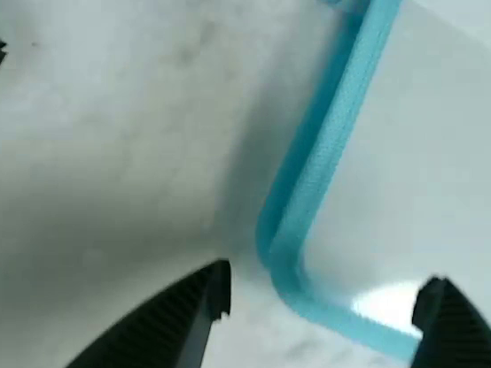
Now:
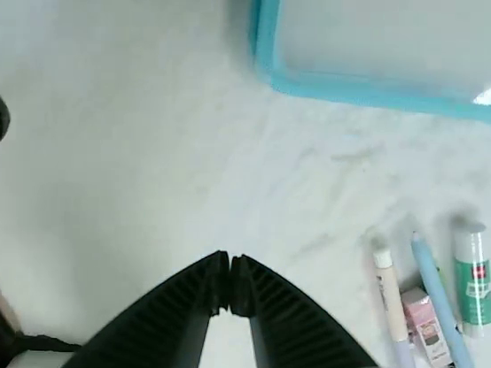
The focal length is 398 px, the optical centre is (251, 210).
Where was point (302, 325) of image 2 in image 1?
on the gripper
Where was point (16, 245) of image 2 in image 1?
out of view
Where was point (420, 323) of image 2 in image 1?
out of view
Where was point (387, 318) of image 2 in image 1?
out of view
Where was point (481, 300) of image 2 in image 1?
out of view
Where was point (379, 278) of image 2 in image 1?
out of view
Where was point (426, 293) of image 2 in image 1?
out of view
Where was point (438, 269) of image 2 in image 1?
out of view
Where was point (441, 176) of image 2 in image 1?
out of view
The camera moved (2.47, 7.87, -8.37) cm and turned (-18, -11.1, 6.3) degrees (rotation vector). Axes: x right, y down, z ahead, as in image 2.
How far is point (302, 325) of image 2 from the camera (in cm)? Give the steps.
Match in image 1: it moves with the camera, so can't triangulate
Depth ~ 9.9 cm
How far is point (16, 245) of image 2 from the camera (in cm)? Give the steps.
Match in image 1: out of view, so can't triangulate
Depth ~ 24.4 cm
